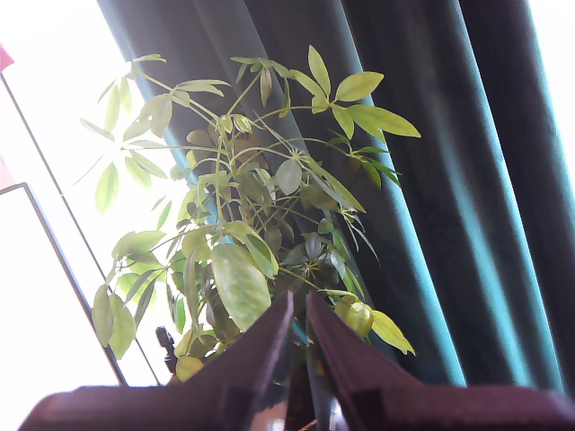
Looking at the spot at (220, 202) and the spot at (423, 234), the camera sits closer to the spot at (220, 202).
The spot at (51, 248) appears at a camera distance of 450 millimetres.
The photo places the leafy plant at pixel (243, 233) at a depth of 332 millimetres.
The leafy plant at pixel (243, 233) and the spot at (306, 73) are 359 millimetres apart.
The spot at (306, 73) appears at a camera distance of 605 millimetres.
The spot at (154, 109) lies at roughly 462 millimetres from the camera.
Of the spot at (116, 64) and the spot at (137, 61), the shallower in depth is the spot at (137, 61).
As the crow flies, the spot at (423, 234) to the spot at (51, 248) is 566 millimetres.
